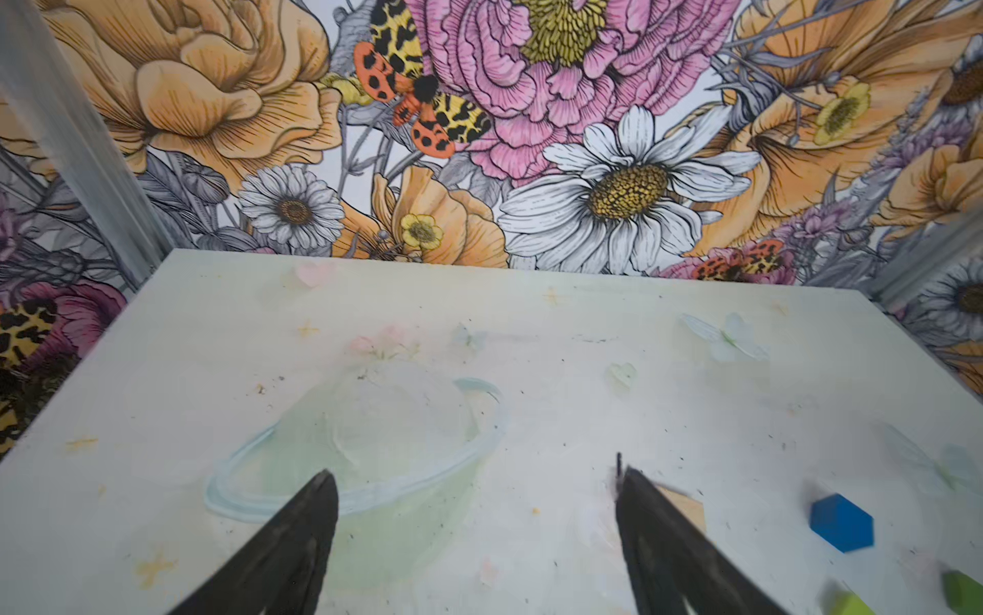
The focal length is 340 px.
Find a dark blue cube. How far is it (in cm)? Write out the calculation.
Location: (837, 519)
Edge pixels: (829, 542), (855, 505)
Span in pixels = √((855 − 829)² + (542 − 505)²) = 45 px
Real span ≈ 4.0 cm
Depth = focal length × real span / span in pixels = 340 × 4.0 / 45 = 30.2 cm
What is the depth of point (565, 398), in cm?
39.1
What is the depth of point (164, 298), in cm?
41.0
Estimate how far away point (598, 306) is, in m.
0.498
